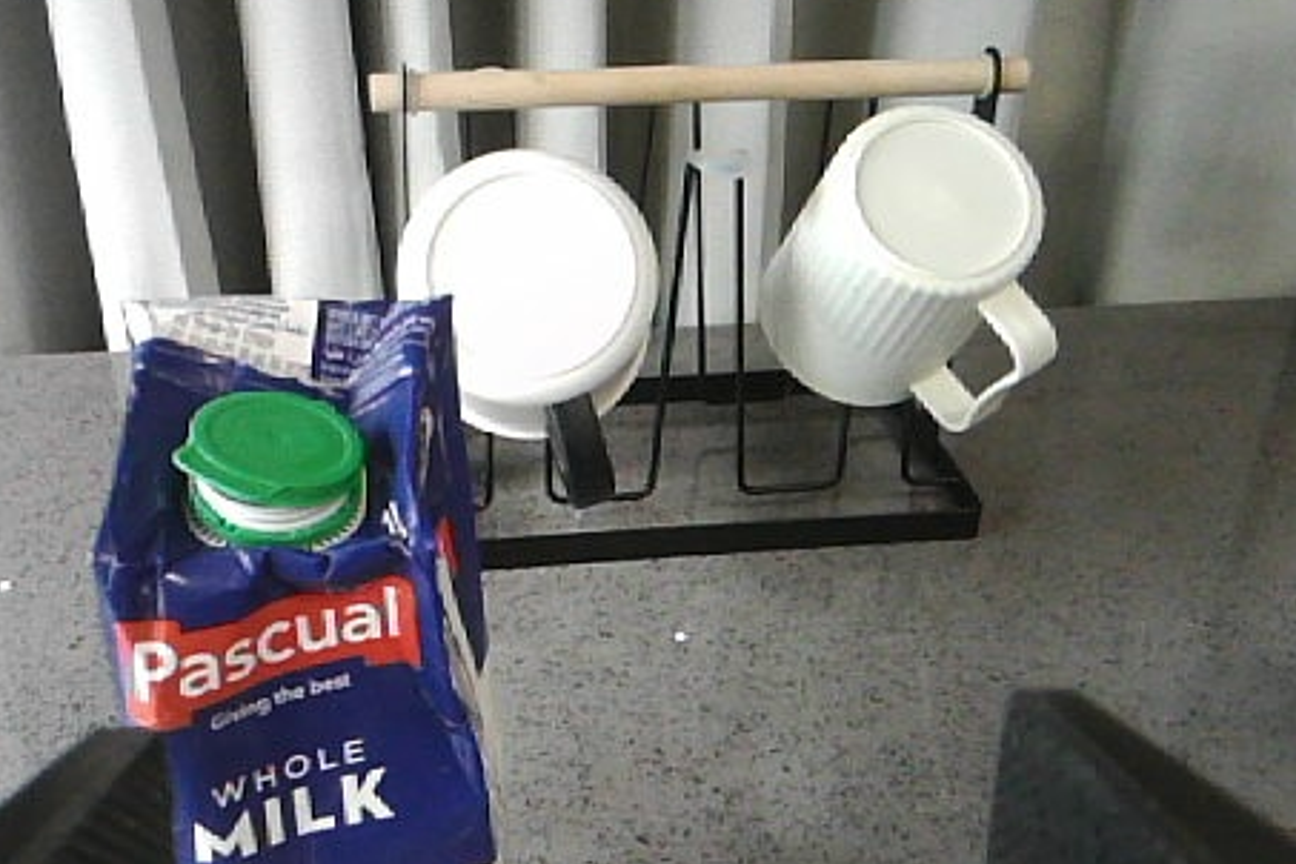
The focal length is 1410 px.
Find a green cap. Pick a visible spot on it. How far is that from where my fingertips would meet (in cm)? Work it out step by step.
Where the fingertips would meet: pixel (610, 850), depth ~ 11.6 cm
Green cap: pixel (276, 462), depth ~ 24.4 cm
Forward = object depth - fingertip depth = 24.4 - 11.6 = 12.8 cm
Right of the fingertips ~ -5.8 cm
Down from the fingertips ~ -3.1 cm
Distance = sqrt(forward**2 + right**2 + down**2) = sqrt(12.8**2 + (-5.8)**2 + (-3.1)**2) = 14.4 cm
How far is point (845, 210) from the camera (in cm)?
47.3
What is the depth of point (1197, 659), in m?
0.505
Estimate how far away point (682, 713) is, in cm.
47.1
